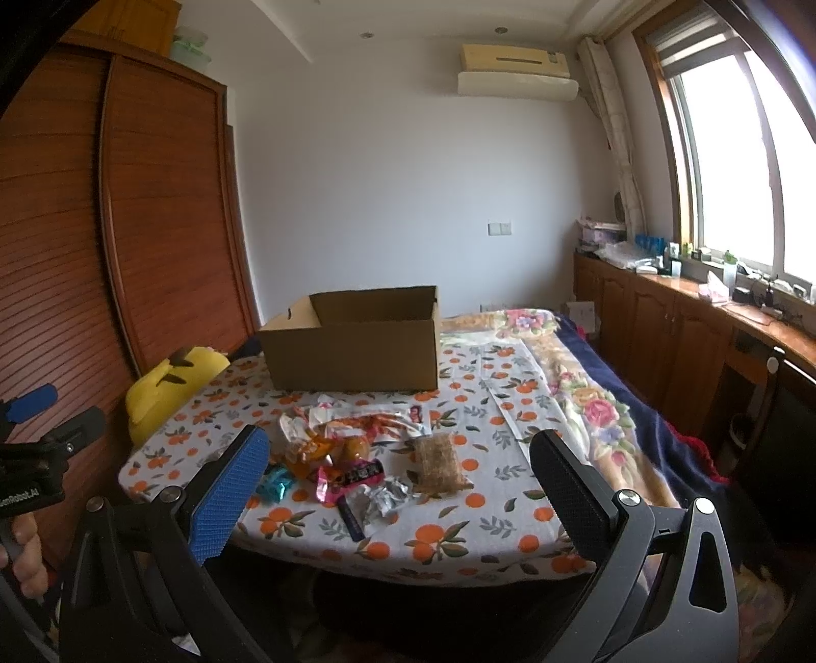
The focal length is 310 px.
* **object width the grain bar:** 5.0 centimeters
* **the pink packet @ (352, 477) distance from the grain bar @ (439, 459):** 10.0 centimeters
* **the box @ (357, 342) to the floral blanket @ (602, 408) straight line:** 73.3 centimeters
